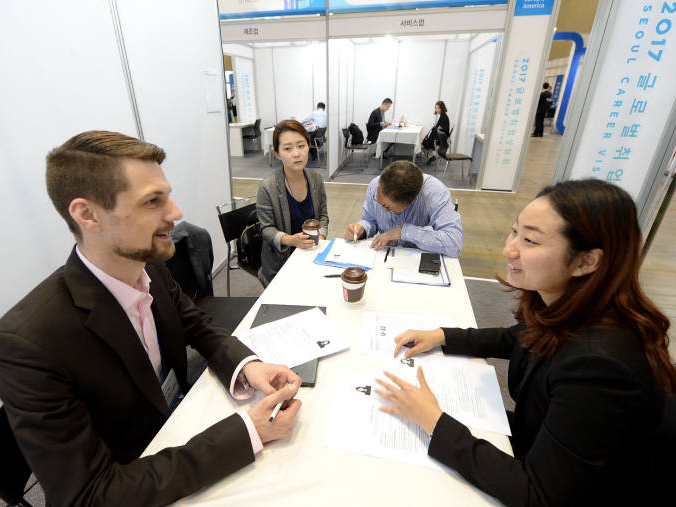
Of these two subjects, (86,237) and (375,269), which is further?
(375,269)

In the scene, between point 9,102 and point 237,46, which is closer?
point 9,102

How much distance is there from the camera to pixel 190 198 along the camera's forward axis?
300 cm

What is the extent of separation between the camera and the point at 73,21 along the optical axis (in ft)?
6.05

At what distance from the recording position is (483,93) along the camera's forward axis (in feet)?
23.5

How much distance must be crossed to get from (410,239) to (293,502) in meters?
1.39

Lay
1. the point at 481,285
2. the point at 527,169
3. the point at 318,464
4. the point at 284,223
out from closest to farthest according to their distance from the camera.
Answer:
the point at 318,464
the point at 284,223
the point at 481,285
the point at 527,169

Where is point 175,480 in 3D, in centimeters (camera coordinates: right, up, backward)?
(-35, -48, -73)

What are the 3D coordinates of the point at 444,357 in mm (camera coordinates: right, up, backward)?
(356, -347, -1134)

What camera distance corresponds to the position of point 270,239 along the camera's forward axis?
7.32ft

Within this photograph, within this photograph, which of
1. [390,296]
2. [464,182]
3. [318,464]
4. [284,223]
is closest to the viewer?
[318,464]

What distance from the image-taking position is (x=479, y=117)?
289 inches

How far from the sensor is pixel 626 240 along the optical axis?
30.3 inches

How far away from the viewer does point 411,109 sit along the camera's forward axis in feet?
28.4

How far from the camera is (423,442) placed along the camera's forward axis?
85 centimetres

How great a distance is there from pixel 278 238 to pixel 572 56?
15.1 meters

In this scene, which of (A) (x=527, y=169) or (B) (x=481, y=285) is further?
(A) (x=527, y=169)

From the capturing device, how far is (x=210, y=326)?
128 cm

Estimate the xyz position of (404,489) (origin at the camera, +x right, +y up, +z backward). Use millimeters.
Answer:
(147, -521, -752)

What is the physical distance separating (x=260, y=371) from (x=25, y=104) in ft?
5.82

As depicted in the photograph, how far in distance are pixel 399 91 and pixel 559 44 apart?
9561 millimetres

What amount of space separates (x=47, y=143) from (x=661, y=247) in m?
5.59

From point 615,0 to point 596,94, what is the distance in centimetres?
64
